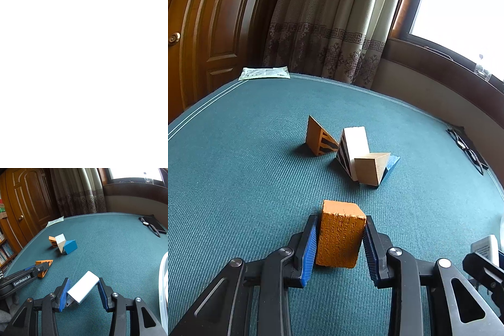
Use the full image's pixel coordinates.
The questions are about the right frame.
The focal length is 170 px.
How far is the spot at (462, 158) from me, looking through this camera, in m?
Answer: Approximately 0.317 metres
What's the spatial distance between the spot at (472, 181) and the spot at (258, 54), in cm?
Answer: Approximately 113.6 centimetres
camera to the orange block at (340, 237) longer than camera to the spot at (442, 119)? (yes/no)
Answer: No
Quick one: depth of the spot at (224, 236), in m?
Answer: Approximately 0.104 metres
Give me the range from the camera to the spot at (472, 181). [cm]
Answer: Approximately 25.6 centimetres
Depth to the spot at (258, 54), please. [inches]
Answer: Approximately 29.3 inches
